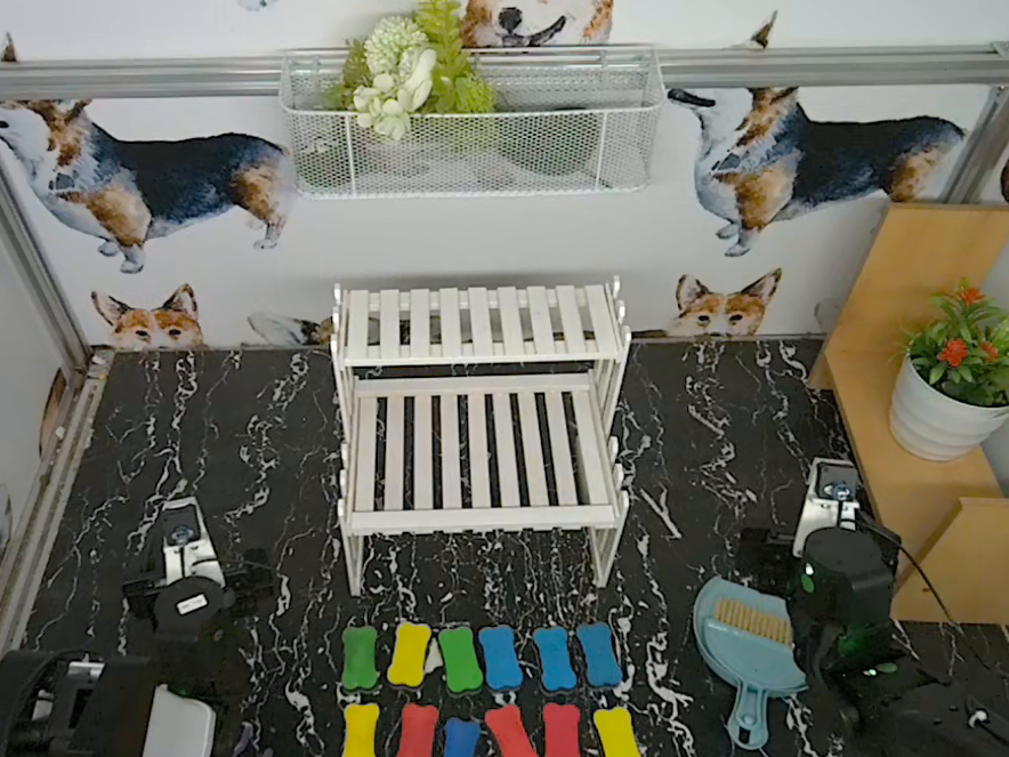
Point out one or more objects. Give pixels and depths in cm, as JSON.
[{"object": "green potted plant", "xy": [963, 345], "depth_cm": 91.3}, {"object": "wooden corner shelf", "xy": [955, 550], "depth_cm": 85.2}, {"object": "white wooden two-tier shelf", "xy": [490, 411], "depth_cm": 99.7}, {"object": "white plant pot", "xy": [934, 424], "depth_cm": 96.3}]
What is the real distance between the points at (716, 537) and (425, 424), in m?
0.38
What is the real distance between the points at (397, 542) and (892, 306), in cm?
68.9
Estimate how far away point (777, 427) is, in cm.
114.9
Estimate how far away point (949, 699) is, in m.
0.61
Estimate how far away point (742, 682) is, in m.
0.89
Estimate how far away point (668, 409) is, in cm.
117.3
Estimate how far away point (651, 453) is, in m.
1.12
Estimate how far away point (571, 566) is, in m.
1.01
